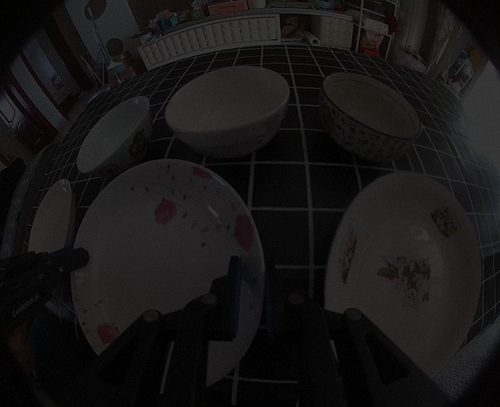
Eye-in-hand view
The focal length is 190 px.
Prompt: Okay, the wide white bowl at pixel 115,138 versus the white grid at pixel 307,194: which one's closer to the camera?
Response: the white grid

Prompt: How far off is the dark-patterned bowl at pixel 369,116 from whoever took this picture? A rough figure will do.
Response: approximately 162 mm

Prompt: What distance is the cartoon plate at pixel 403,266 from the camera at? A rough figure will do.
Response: approximately 114 mm

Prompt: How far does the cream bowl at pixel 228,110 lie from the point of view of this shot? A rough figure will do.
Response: approximately 184 mm

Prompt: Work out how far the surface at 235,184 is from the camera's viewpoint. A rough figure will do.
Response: approximately 169 mm

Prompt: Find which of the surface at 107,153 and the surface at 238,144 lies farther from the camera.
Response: the surface at 107,153

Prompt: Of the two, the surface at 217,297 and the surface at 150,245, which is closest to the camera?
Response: the surface at 217,297

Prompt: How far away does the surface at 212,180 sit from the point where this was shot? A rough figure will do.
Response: approximately 133 mm

